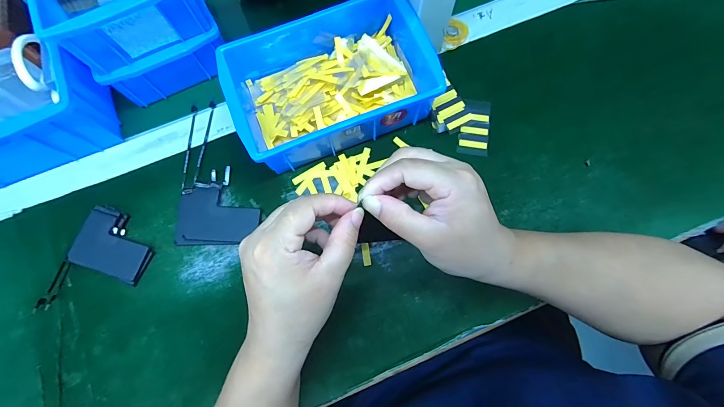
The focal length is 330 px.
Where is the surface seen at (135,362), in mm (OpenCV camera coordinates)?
(-214, 150, 309)

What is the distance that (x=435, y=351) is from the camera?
1.001 feet

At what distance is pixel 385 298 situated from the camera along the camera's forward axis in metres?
0.319

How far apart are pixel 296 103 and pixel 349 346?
25.3cm

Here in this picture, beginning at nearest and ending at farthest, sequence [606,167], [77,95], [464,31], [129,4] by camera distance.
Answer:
[129,4]
[77,95]
[606,167]
[464,31]

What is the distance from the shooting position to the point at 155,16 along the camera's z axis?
11.92 inches

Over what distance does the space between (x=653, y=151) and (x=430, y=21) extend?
0.283 m

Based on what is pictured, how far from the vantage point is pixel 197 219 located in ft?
1.125

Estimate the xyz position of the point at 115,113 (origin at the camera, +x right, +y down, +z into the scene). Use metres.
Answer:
(-0.287, -0.105, 0.381)

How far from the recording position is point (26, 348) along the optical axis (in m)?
0.312

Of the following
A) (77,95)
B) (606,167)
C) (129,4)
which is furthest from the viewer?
(606,167)

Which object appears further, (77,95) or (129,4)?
(77,95)

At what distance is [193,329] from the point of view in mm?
316

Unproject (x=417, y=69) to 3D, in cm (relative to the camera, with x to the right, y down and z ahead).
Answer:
(5.9, -14.3, 34.9)

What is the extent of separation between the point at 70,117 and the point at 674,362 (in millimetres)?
561

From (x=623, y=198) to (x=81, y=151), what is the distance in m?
0.587

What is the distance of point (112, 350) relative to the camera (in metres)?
0.312

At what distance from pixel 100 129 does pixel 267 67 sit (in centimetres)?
18.9

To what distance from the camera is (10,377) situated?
30.5cm

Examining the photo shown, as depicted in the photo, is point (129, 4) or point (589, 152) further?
point (589, 152)

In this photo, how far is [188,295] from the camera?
0.325 m

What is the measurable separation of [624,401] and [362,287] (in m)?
0.211

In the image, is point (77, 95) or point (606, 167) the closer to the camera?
point (77, 95)
